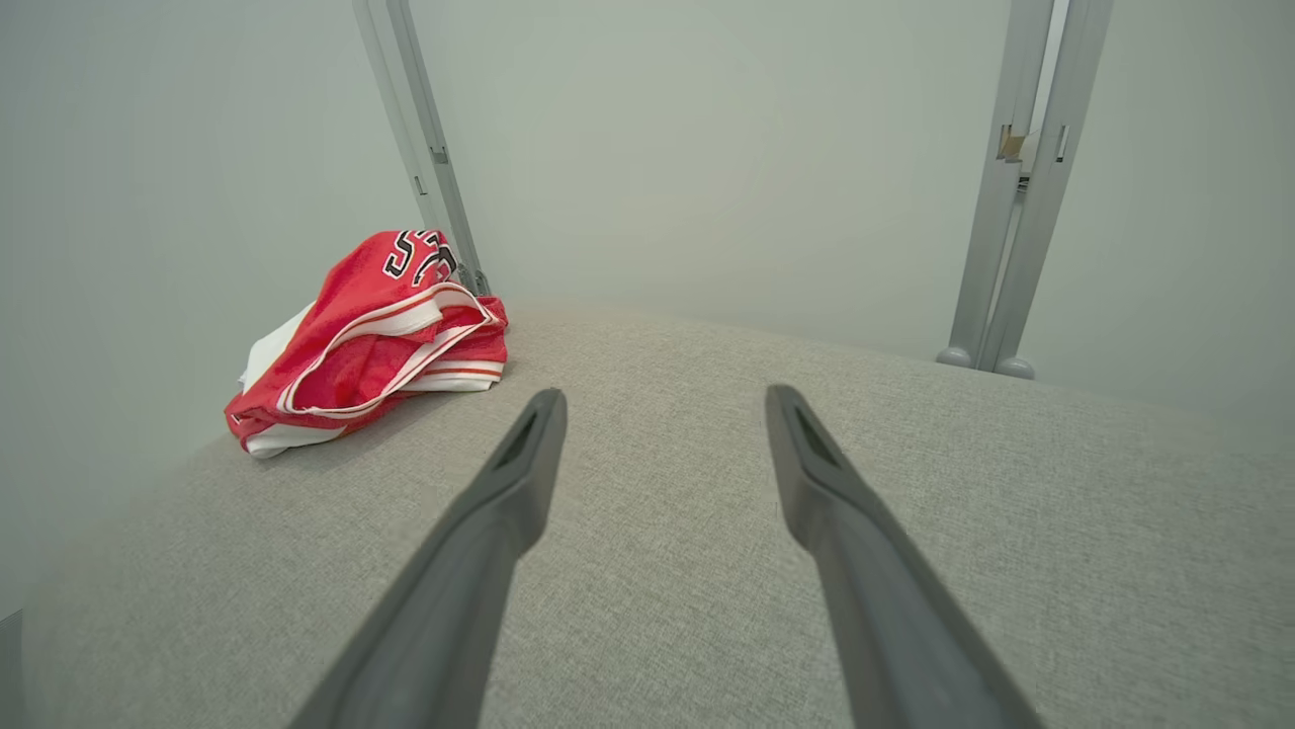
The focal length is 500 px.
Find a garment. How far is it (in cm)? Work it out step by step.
Pixel: (398, 335)
Edge pixels: (244, 372), (475, 297)
Apparent span = sqrt((475 - 244)^2 + (372 - 297)^2) = 243 px
True span: about 18.9 cm
Depth = focal length * true span / apparent span = 500 * 18.9 / 243 = 38.9 cm
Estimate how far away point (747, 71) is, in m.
0.632
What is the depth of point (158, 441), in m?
0.705
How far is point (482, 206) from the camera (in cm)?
106.2
